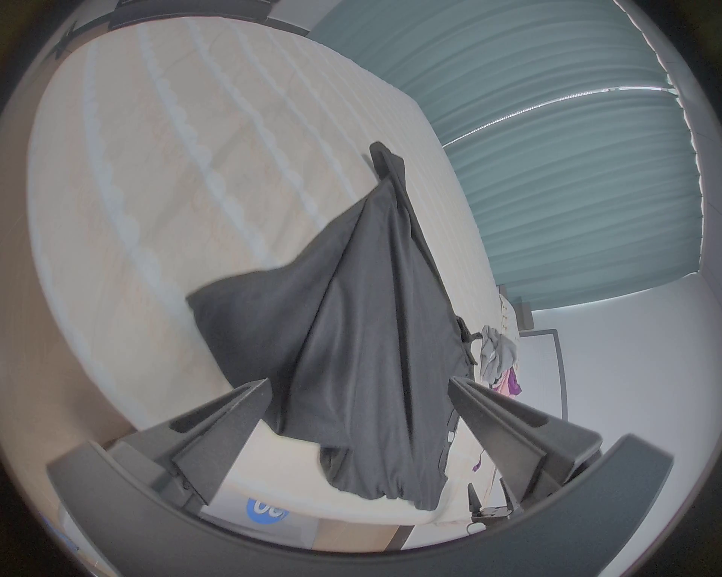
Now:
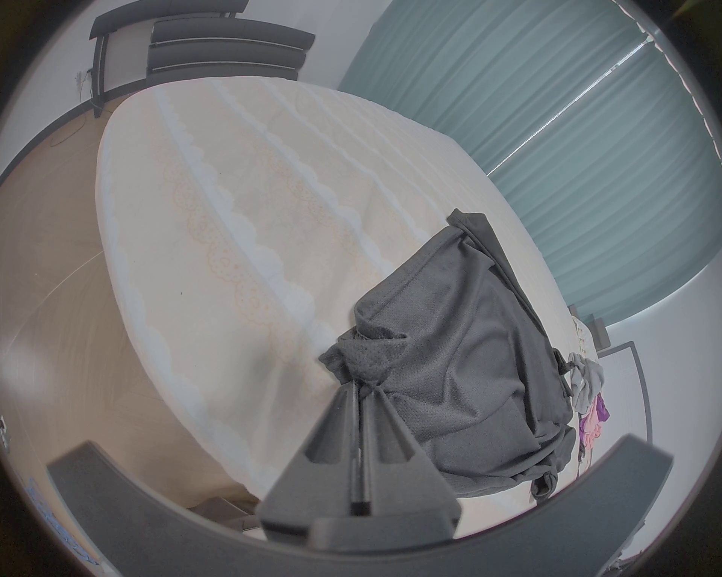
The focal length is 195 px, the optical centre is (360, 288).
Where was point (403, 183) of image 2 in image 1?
[295, 124]
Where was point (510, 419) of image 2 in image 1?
[368, 376]
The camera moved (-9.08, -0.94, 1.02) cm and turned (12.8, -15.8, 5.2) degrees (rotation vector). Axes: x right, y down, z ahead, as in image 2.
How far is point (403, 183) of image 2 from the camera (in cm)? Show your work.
Match in image 1: (295, 124)
Lens distortion: too large to triangulate
Depth by eye ≈ 23.2 cm
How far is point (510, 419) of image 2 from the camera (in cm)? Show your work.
Match in image 1: (368, 376)
Lens distortion: too large to triangulate
Depth by eye ≈ 14.9 cm
